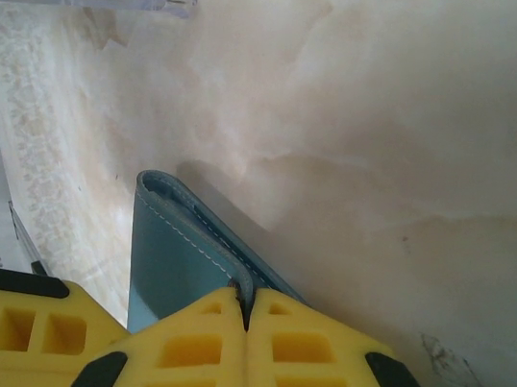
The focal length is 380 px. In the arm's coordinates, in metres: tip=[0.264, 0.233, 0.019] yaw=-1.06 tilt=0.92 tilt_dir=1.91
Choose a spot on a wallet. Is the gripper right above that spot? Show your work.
Wallet: pixel (186, 254)
Spot straight below the gripper: (280, 294)
Error right in the image ≈ -0.025 m
Error up in the image ≈ 0.005 m
Image right, in the arm's axes = (cos(yaw), sin(yaw)) = (cos(-1.06), sin(-1.06)) = (0.489, -0.872)
Image up, in the arm's axes = (-sin(yaw), cos(yaw)) = (0.872, 0.489)
Move = error right × image right + error up × image up = -0.025 × (0.489, -0.872) + 0.005 × (0.872, 0.489) = (-0.008, 0.024) m
Target = tip + move = (0.264, 0.233) + (-0.008, 0.024) = (0.256, 0.257) m
Distance to move = √((-0.008)² + 0.024²) = 0.025 m
Lined up (within 0.02 m)? 0.025 ≥ 0.02, so no
